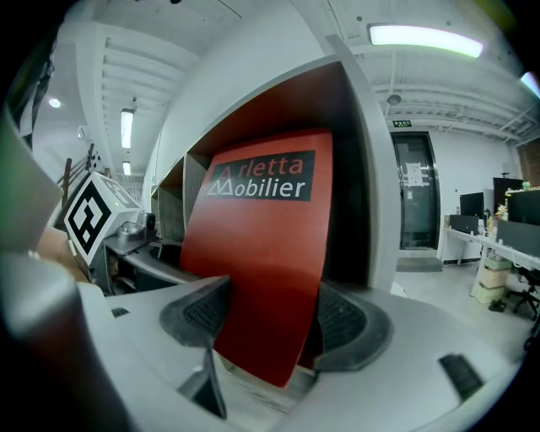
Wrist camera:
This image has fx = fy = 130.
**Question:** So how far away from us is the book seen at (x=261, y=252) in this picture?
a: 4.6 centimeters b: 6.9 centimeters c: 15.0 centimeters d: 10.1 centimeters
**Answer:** d

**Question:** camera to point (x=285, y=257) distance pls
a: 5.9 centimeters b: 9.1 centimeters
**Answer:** b

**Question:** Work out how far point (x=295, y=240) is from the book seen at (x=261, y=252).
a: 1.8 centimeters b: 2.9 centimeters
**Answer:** b

